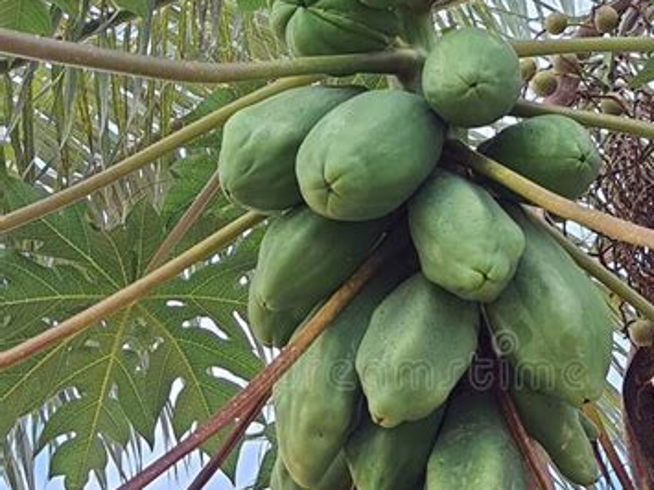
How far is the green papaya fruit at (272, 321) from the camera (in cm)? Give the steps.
Opposite edges: (247, 291), (299, 325)
Real span ≈ 5.0 cm
Span in pixels = sqrt((299 - 247)^2 + (325 - 291)^2) = 62 px
Focal length ≈ 1570 px
Distance = focal length * real span / span in pixels = 1570 * 5.0 / 62 = 126.6 cm
